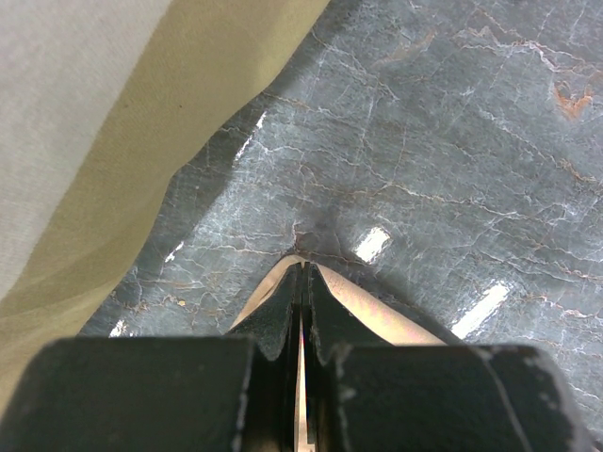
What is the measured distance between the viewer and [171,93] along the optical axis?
0.239ft

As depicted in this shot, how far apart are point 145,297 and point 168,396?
0.181m

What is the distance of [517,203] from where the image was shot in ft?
0.584

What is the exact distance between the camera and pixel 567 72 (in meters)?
0.159

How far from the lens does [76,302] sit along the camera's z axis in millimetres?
96

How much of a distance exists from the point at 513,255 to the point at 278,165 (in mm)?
126

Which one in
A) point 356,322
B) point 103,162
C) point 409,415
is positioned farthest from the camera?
point 356,322

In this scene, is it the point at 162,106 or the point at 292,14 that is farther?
the point at 292,14

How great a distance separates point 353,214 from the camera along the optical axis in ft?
0.590

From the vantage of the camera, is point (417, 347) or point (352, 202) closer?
point (417, 347)

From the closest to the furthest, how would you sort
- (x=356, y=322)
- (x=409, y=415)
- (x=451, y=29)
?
(x=409, y=415) < (x=356, y=322) < (x=451, y=29)

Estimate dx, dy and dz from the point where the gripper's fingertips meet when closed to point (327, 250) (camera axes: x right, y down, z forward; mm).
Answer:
(12, -7, 37)

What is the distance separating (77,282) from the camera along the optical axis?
9.0cm

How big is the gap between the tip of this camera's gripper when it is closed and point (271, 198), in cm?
4.6

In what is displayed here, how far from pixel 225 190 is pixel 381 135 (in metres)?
0.077

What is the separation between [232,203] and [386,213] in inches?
2.95

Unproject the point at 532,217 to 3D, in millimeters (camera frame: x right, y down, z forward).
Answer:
(111, -5, 180)

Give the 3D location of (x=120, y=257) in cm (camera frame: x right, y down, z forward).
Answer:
(-5.4, 0.9, 10.5)

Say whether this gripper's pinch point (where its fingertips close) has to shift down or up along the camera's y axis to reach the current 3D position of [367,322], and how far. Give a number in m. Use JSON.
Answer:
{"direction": "down", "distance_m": 0.029}

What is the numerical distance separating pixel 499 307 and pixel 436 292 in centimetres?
3.6

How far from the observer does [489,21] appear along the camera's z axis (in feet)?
0.503

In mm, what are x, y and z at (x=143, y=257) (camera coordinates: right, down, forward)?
(-83, 15, 188)

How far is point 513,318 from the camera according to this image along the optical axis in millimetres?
198

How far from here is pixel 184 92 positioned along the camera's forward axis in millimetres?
77

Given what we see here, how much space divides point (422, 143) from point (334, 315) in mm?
109

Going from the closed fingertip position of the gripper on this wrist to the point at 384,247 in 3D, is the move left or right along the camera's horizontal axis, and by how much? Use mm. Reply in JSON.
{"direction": "right", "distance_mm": 41}

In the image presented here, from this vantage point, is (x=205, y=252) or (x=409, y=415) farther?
(x=205, y=252)
